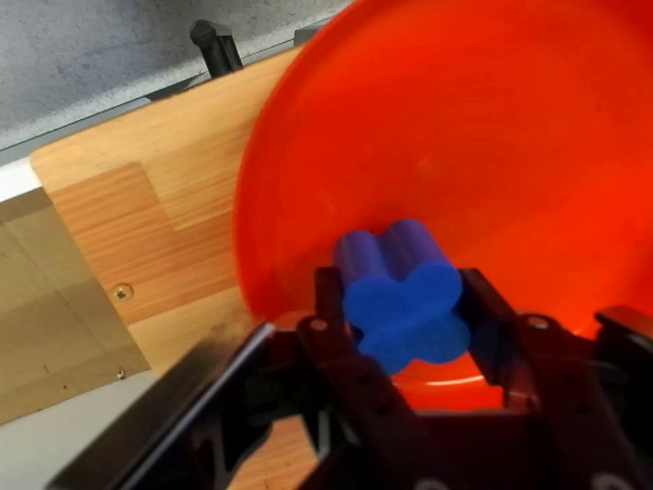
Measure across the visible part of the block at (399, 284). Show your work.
Actual size ≈ 4.8 cm
Edge pixels: (387, 228), (417, 360)
Size in the image = √((417 − 387)² + (360 − 228)²) = 135 px
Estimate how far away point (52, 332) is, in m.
0.311
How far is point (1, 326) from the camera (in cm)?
30.3
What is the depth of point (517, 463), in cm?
8.4
